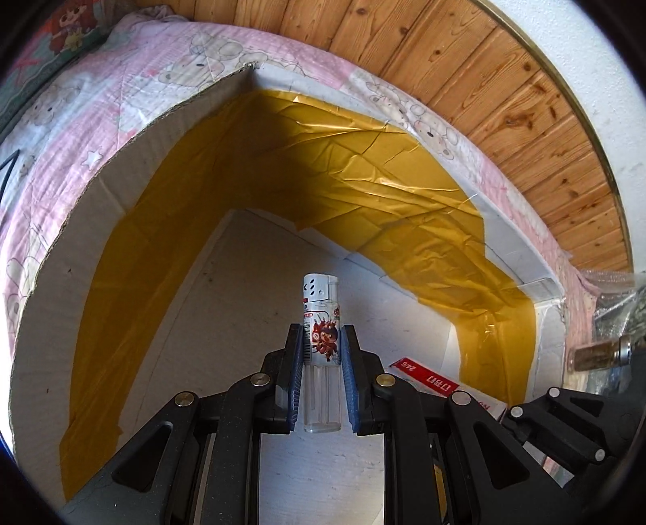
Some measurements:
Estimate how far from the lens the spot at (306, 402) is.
The depth is 10.4 centimeters.
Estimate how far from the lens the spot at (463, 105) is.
The depth is 28.8 centimeters.
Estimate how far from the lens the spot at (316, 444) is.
The depth is 14.8 centimeters.
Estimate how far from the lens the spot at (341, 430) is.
The depth is 15.7 centimeters.
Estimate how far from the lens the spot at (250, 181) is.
The depth is 14.1 centimeters.
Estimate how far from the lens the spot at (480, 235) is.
The depth is 10.9 centimeters.
